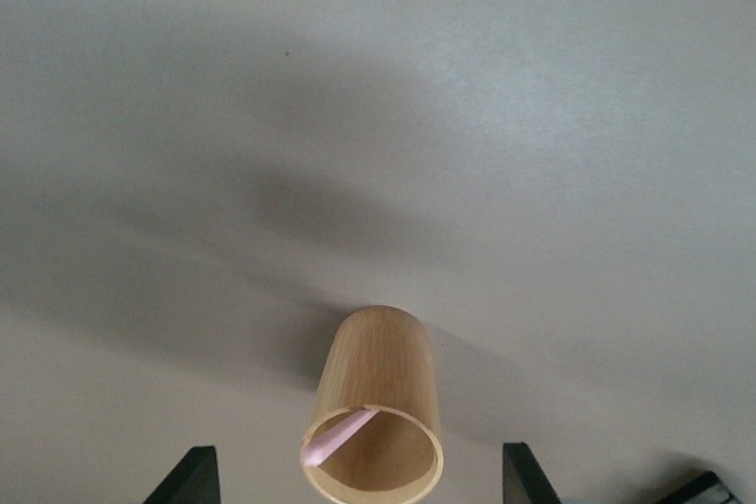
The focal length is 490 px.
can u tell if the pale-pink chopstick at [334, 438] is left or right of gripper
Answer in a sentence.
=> To line up with the pale-pink chopstick at [334, 438], the gripper must shift left.
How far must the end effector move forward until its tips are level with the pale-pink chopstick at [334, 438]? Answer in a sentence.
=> The gripper's remaining advance to be level with the pale-pink chopstick at [334, 438] is 11.8 centimetres.
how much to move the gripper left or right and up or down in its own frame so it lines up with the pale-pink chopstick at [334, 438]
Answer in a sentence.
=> To center the pale-pink chopstick at [334, 438] on the tool axis, the gripper moves 2.4 centimetres to the left and 5.2 centimetres down.
